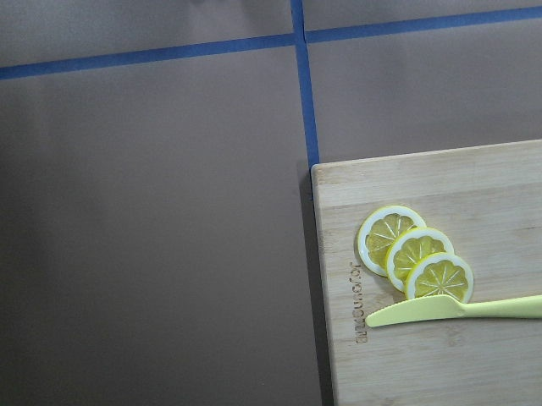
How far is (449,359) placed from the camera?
33.8 cm

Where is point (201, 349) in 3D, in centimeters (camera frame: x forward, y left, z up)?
(34.3, 6.1, -12.6)

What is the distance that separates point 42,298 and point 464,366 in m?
0.367

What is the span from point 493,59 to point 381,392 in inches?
11.87

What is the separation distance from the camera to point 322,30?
32.9cm

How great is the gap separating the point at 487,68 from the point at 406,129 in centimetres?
8.6

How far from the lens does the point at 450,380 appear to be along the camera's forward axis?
0.339 meters

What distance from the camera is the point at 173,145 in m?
0.332

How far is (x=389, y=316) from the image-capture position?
1.074ft

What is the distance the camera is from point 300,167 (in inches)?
13.23

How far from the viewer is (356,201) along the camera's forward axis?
0.325 metres

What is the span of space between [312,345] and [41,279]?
9.41 inches

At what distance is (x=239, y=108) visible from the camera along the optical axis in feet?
1.088

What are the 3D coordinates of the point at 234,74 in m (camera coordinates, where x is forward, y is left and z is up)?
(0.330, 0.031, 0.109)

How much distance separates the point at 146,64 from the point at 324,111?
6.06 inches

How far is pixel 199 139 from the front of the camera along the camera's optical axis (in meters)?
0.332

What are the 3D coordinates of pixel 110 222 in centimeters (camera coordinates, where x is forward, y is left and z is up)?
(33.4, 13.6, -1.4)

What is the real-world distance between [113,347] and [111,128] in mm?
187
